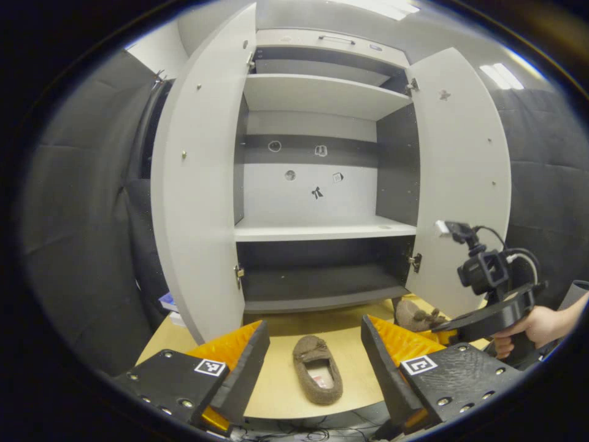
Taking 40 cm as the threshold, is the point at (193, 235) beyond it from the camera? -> No
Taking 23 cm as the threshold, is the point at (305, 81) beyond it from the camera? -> Yes
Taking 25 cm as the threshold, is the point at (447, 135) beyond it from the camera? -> Yes
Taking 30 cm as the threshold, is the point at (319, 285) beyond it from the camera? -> Yes
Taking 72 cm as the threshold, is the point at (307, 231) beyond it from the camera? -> No
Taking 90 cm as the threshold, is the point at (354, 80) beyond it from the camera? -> No
